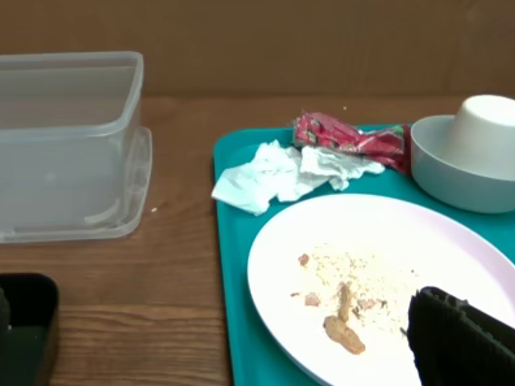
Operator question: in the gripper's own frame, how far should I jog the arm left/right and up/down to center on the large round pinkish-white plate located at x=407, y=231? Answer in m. Right: 0.157 m, down: 0.130 m.
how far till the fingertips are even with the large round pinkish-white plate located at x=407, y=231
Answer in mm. 204 mm.
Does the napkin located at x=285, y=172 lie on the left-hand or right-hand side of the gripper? Right.
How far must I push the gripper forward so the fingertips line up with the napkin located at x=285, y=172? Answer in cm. 28.5 cm.
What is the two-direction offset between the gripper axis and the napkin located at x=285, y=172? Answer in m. Right: 0.071 m, down: 0.120 m.
